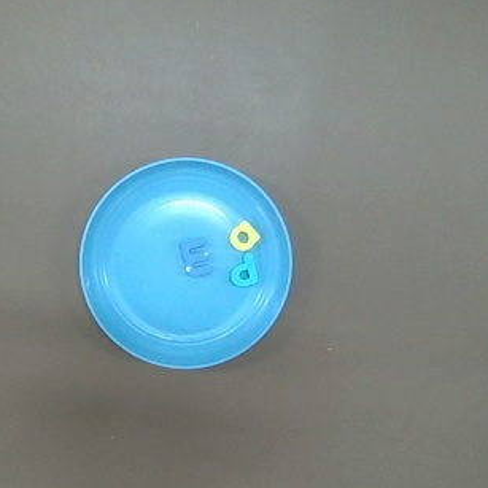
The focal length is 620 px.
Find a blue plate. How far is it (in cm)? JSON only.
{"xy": [150, 304], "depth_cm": 60.0}
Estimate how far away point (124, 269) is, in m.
0.59
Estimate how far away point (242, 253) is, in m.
0.59
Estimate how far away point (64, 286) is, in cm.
60.7
